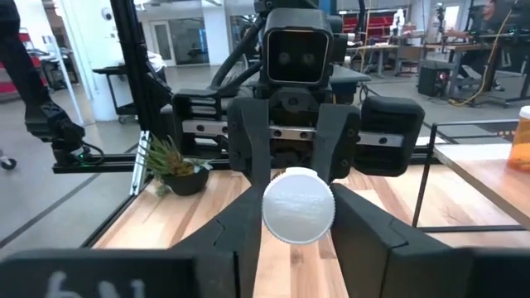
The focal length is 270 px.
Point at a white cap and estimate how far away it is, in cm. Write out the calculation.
Position in the image: (299, 201)
Edges: (273, 180), (323, 234)
Apparent span = √((323 − 273)² + (234 − 180)²) = 74 px
Actual span ≈ 2.6 cm
Distance = focal length × actual span / apparent span = 270 × 2.6 / 74 = 9.5 cm
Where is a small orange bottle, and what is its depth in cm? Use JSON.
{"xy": [514, 161], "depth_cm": 29.8}
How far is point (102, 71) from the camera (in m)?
3.527
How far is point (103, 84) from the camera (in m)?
3.692
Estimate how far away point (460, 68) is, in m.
3.925
